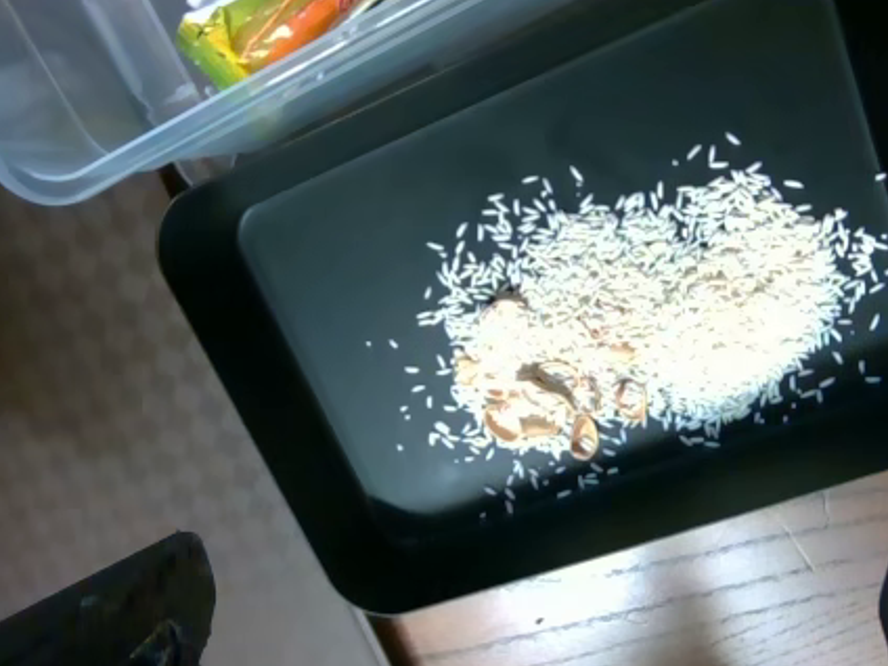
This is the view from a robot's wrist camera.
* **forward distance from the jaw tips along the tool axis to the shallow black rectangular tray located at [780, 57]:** 19.4 centimeters.
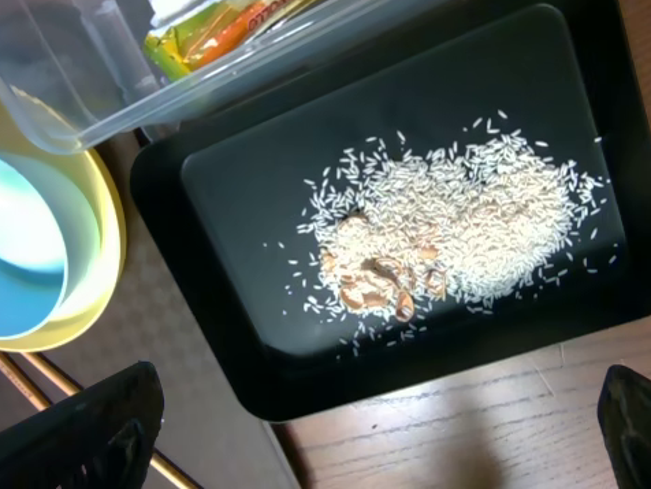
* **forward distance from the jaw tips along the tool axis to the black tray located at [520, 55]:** 19.5 centimeters.
